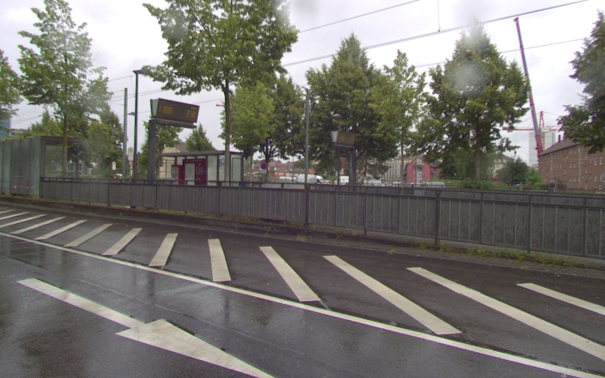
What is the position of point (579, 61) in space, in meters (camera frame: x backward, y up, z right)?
(-26.67, 7.51, 16.66)

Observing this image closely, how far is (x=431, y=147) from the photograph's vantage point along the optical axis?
31.8 metres

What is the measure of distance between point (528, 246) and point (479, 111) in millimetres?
23431

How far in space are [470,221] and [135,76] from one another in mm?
11147

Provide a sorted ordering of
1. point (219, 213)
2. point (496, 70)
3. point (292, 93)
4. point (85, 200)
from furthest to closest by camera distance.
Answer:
1. point (292, 93)
2. point (496, 70)
3. point (85, 200)
4. point (219, 213)

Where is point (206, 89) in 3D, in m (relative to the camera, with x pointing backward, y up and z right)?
(-12.49, 2.86, -2.83)

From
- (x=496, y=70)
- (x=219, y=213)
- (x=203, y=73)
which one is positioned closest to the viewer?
(x=203, y=73)

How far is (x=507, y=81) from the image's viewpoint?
29.6 m

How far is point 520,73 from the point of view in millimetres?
28562

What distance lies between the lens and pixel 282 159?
140 ft

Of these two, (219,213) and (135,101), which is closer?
(219,213)

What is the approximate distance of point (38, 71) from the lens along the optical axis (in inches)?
635

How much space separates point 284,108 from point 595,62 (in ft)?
76.2

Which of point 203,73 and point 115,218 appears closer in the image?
point 203,73

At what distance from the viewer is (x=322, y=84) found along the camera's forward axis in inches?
1346

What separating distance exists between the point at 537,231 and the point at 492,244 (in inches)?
27.0

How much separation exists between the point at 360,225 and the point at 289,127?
31.9 metres

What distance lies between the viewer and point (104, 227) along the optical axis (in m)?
11.9

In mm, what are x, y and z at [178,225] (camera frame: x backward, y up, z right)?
(-11552, -956, -3350)

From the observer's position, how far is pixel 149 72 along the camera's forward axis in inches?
472

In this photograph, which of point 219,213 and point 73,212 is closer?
point 219,213

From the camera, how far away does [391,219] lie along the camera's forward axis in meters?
8.24

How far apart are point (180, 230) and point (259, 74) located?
464cm
